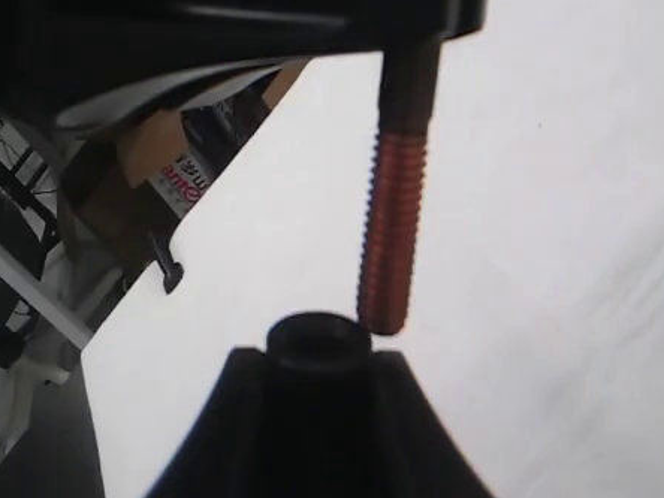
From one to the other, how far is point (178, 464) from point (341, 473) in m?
0.03

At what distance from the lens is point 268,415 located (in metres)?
0.11

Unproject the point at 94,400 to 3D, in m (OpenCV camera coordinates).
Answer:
(-0.169, 0.107, 0.545)

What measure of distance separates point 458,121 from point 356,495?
0.37m

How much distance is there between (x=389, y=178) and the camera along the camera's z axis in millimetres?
112

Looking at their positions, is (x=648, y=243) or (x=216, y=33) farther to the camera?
(x=648, y=243)

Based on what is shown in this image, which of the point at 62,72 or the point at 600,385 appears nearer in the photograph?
the point at 62,72

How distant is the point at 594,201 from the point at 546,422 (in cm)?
11.2

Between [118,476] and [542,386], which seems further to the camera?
[118,476]

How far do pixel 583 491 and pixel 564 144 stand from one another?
0.18 m

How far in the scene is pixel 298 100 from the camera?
585mm

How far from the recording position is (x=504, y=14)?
48.6cm

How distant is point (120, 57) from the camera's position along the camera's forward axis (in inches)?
4.33

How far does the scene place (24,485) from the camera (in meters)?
0.54

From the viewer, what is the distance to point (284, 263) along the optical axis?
0.49 m

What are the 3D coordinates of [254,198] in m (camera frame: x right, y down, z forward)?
(-0.057, -0.038, 0.553)

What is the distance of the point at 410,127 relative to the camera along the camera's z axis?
0.359 feet

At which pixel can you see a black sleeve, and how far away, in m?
(317,340), 0.114 m
